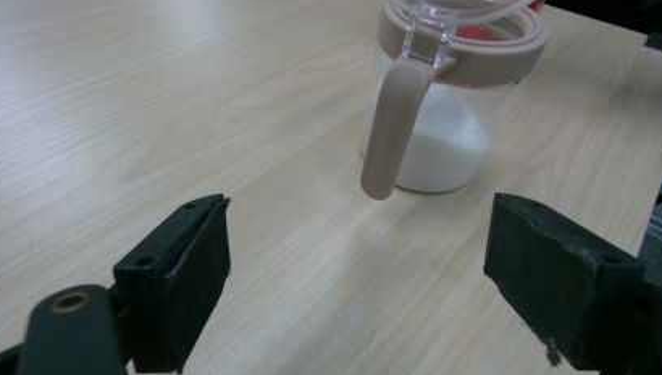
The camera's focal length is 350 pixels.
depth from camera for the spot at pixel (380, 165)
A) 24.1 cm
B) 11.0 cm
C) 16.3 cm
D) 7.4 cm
C) 16.3 cm
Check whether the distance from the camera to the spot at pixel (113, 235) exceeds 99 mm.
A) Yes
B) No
A) Yes
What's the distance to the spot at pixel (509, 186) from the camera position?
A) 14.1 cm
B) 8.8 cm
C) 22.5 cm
C) 22.5 cm
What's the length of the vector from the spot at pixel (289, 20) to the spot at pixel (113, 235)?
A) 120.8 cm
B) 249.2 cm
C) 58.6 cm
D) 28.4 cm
D) 28.4 cm
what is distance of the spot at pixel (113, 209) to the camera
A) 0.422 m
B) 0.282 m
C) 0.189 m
C) 0.189 m
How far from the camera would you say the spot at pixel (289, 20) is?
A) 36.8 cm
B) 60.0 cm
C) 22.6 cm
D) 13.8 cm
A) 36.8 cm
